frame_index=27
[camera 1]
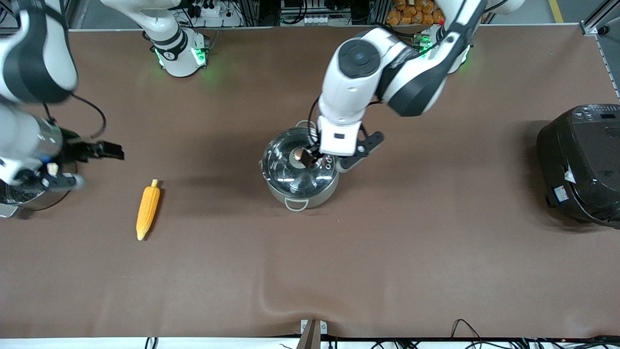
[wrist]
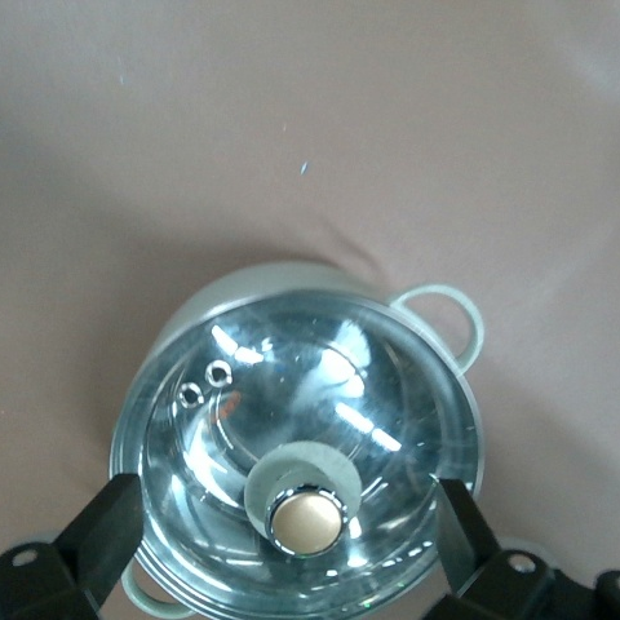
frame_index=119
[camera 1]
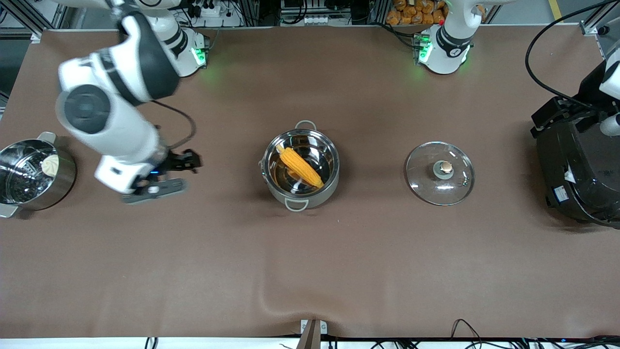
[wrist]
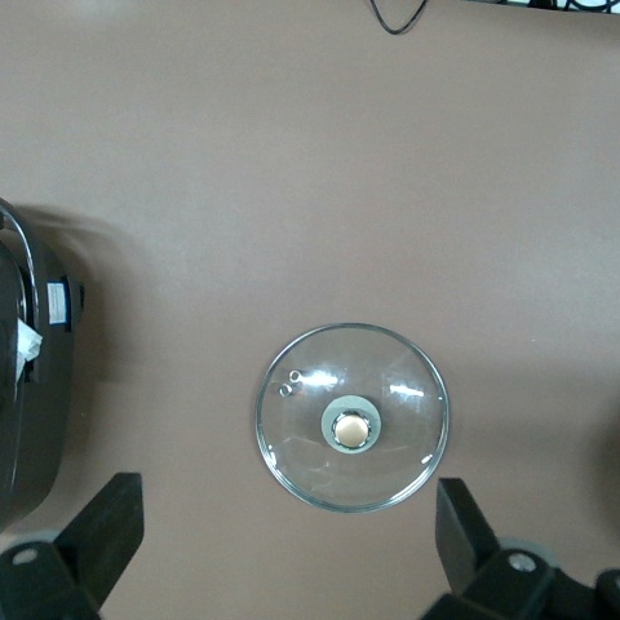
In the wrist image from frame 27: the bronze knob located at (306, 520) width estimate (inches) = 1.5
